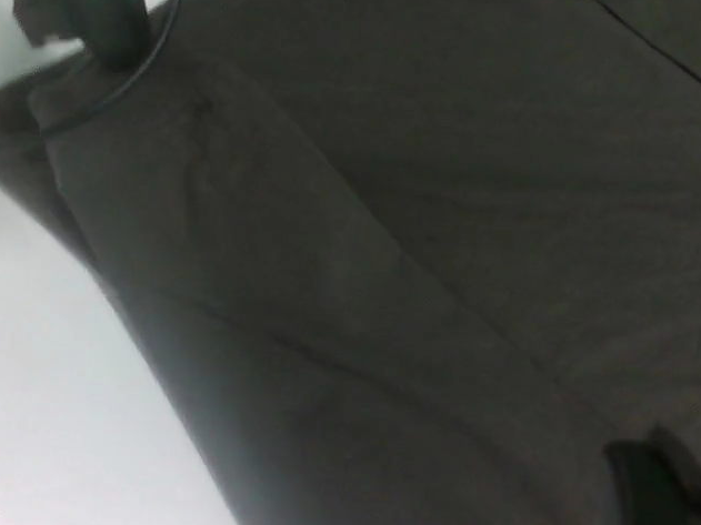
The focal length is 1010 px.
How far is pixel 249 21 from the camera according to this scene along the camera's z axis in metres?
0.619

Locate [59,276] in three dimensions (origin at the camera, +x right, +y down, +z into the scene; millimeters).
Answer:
(-147, 7, 518)

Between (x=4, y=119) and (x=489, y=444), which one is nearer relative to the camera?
(x=489, y=444)

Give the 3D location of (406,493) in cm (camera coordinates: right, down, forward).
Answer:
(2.5, 10.4, 45.5)

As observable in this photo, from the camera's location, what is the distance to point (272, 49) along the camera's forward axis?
0.609 metres

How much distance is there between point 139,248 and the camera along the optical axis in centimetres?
52.4

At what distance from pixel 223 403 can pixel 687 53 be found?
0.352 metres

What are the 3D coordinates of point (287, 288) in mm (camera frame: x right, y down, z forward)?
(-32, 13, 513)

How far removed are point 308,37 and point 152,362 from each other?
232 millimetres

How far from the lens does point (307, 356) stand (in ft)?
1.615

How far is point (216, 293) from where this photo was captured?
511 mm

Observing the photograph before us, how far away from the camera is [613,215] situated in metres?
0.541

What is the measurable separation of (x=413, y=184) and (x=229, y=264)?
0.363ft

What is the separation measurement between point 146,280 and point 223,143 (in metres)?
0.096

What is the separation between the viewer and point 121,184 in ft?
1.794

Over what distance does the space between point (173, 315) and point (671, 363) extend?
0.247m

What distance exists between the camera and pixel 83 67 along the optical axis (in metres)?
0.594

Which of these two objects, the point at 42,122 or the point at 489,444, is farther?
the point at 42,122

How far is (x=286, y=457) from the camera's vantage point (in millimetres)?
466

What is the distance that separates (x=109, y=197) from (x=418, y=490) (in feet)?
0.745

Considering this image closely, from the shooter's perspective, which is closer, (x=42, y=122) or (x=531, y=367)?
(x=531, y=367)
